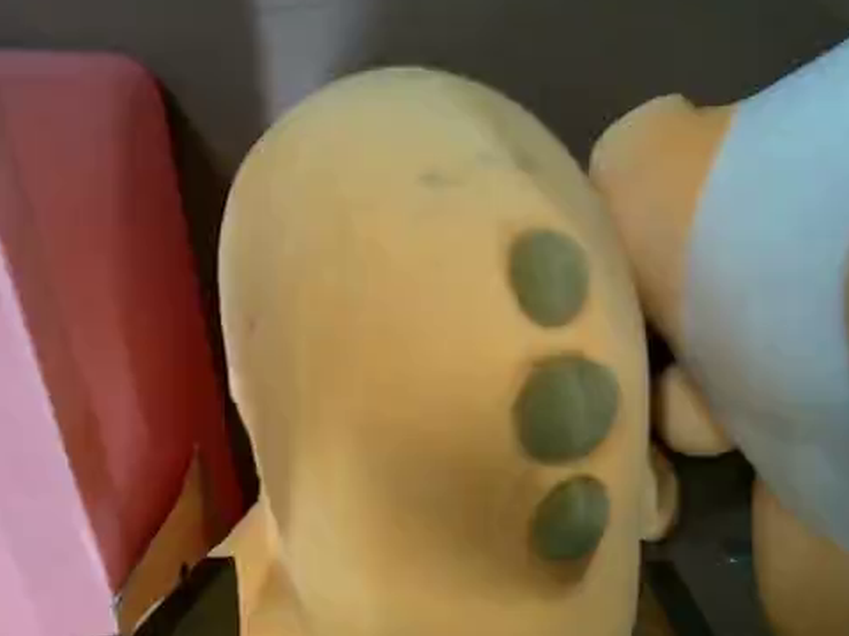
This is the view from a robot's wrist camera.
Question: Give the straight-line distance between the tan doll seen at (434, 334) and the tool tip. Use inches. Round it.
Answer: 2

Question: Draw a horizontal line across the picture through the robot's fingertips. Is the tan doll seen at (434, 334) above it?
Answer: yes

